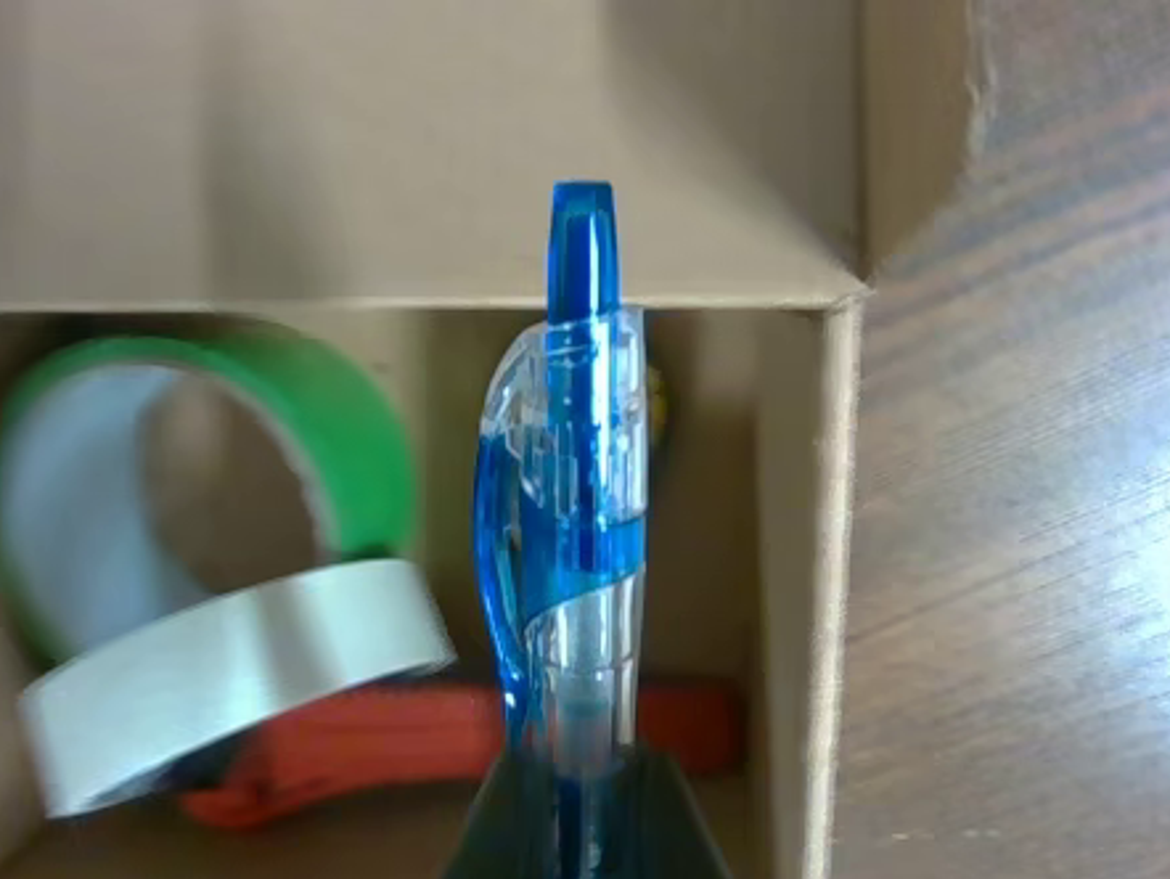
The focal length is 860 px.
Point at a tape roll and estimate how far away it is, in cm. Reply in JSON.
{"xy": [186, 663], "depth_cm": 16.2}
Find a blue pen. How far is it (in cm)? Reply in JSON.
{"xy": [562, 435], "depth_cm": 7.8}
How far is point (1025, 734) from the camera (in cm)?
23.8
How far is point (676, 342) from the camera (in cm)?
22.1
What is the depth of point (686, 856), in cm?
6.8
